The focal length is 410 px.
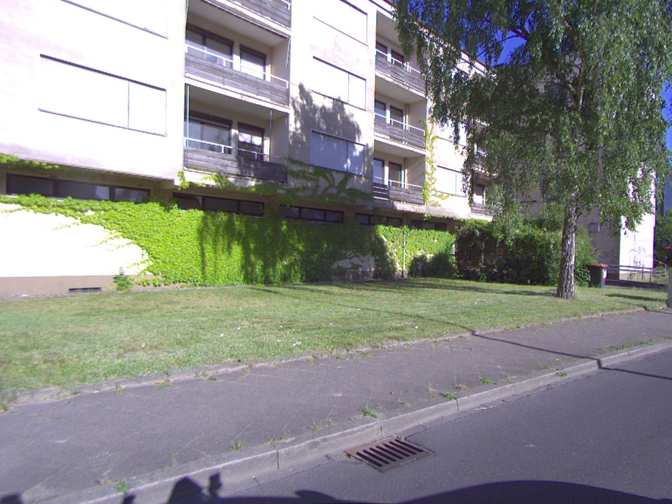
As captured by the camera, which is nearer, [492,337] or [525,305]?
[492,337]

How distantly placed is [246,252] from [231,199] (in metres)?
2.00

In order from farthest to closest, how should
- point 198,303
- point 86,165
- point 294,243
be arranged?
point 294,243 > point 86,165 > point 198,303

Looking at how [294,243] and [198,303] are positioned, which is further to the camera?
[294,243]

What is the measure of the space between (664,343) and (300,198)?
39.4 ft

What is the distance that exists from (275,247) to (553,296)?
10176 mm

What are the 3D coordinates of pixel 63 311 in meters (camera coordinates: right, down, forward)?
(-5.29, 1.12, 8.40)

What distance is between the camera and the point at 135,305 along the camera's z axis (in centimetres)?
953

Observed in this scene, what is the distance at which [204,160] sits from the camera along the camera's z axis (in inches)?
533

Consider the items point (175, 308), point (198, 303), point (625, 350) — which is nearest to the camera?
point (625, 350)

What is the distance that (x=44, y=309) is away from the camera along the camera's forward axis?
8.69m

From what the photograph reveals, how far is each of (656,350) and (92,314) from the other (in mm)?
10156

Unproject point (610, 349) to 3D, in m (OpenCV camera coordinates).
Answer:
(4.41, 1.50, 6.36)

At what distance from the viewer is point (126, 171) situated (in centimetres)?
1202

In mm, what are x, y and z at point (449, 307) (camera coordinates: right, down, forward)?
(2570, 1217, 9229)

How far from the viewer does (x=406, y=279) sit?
59.5ft

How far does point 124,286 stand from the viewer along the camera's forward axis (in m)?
13.2

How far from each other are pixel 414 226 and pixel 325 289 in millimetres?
11032

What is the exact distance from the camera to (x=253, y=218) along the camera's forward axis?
1607cm

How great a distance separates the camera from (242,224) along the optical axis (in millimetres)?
15707

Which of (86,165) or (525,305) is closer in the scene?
(525,305)

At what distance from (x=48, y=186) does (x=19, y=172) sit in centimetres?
74

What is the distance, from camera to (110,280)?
1293cm
